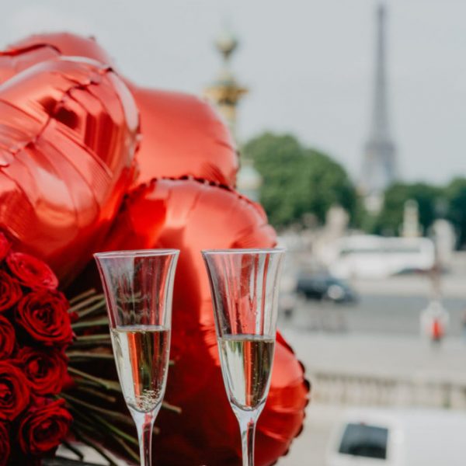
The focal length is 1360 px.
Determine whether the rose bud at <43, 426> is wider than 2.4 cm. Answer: Yes
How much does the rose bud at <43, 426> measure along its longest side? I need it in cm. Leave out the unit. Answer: 6
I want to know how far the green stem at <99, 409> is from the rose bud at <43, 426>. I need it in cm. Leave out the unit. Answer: 6
